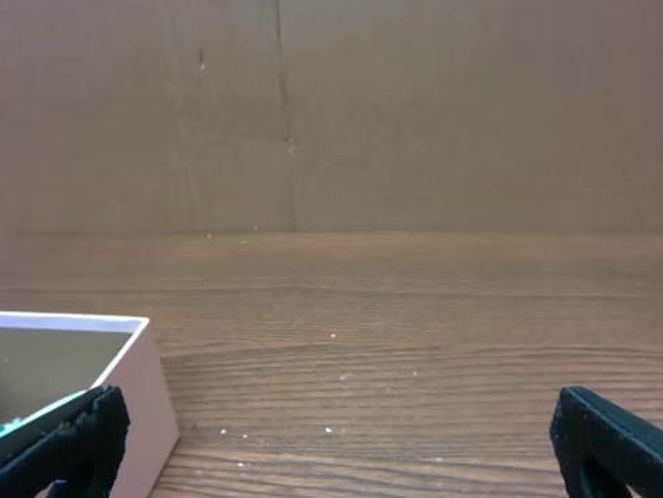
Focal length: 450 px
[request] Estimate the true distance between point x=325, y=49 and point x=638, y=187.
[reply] roughly 43.9 centimeters
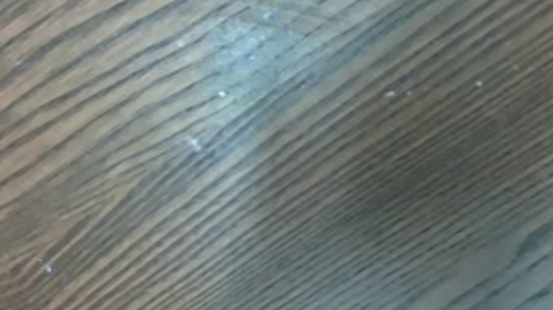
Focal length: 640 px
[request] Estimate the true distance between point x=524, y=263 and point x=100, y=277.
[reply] roughly 16.1 centimeters
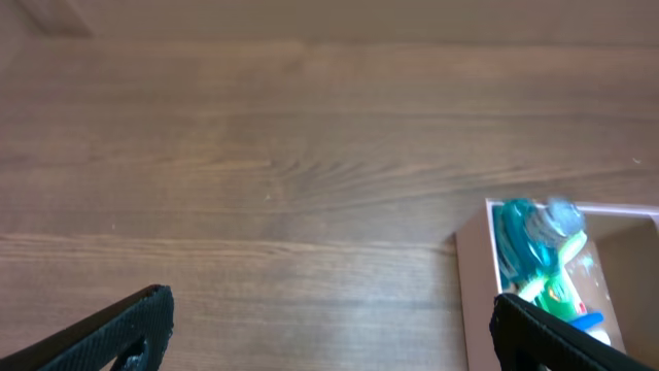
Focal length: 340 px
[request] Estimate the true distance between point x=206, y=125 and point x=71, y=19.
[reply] roughly 31.5 centimeters
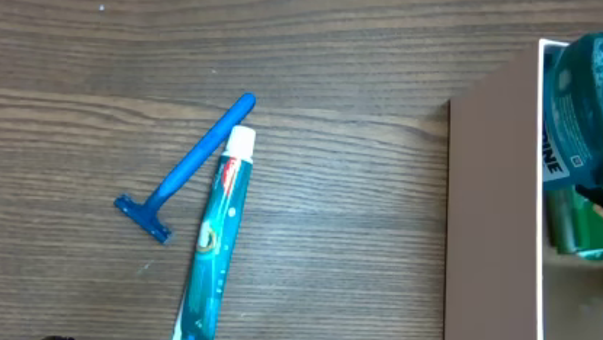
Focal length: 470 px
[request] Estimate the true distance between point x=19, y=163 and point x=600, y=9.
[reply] roughly 45.6 centimeters
